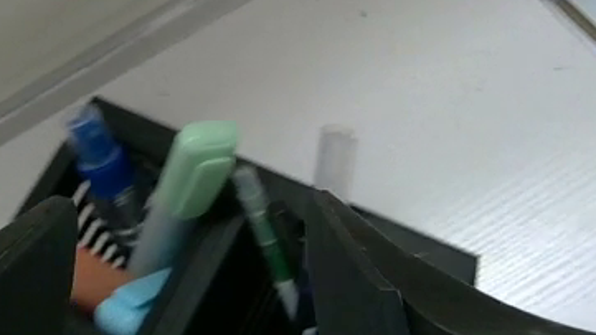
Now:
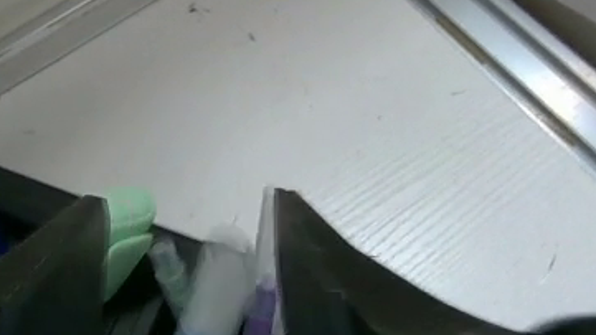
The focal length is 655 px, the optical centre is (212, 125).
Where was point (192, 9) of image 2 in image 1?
out of view
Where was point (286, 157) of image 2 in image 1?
[387, 123]
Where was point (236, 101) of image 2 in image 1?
[346, 72]
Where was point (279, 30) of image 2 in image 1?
[391, 8]
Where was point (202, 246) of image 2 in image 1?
[281, 177]
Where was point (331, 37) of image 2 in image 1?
[439, 14]
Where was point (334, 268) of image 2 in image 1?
on the gripper
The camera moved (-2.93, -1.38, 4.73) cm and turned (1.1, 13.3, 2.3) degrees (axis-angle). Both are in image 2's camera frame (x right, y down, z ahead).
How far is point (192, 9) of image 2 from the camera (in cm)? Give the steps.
Same point in image 1: out of view, so can't triangulate
Depth ~ 42.9 cm
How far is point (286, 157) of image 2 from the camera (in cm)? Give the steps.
Same point in image 1: (387, 123)
Lens distortion: small
With the camera's turn undone = (387, 123) rotated by (-1.1, -13.3, -2.3) degrees = (231, 132)
Disparity in x = 231 - 286 = -55 px
Pixels from centre = 231 - 212 = 19 px
Depth = (focal length * move right - pixels from centre * move ahead) / disparity = (655 * (-2.93) - 19 * 4.73) / (-55) = (-1919.15 - 89.87) / (-55) = -2009.02 / (-55) = 36.5 cm
